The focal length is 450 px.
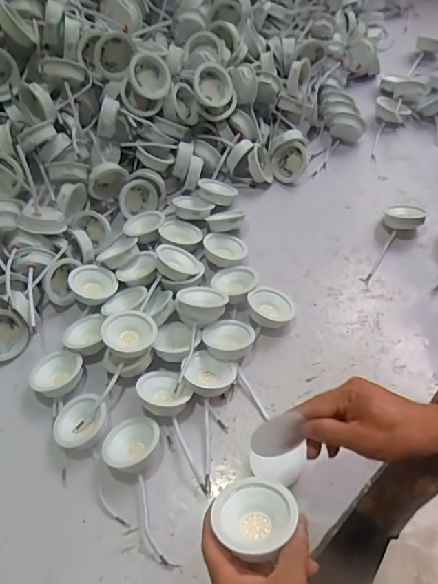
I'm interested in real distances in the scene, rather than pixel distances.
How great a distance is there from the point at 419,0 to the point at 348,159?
2.071 feet

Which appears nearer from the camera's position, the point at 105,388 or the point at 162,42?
the point at 105,388

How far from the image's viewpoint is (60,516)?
0.531m

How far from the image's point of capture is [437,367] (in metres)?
0.601

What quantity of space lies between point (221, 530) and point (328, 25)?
927 mm

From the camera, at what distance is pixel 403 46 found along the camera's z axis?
1009mm

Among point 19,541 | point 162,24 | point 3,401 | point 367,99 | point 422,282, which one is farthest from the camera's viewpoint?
point 367,99

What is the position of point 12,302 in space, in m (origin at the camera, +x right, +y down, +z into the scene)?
(-0.289, 0.015, 0.625)

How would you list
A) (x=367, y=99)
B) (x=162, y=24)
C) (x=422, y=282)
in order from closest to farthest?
(x=422, y=282)
(x=162, y=24)
(x=367, y=99)

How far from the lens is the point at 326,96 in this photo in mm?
861

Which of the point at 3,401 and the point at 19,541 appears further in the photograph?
the point at 3,401

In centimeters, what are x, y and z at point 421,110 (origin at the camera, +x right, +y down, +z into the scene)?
(39.5, -35.5, 87.2)

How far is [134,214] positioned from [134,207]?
13mm

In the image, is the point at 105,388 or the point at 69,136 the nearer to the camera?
the point at 105,388

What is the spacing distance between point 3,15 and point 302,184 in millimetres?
542

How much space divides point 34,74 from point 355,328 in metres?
0.679

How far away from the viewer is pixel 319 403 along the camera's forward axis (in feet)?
1.341

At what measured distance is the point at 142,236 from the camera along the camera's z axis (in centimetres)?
73.2

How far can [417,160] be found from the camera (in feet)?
2.730

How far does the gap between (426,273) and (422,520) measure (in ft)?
1.482

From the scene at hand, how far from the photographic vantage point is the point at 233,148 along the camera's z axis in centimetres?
80.1

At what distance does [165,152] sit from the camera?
2.578ft

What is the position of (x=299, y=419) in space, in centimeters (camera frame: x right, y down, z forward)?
(7.4, 11.7, 40.9)
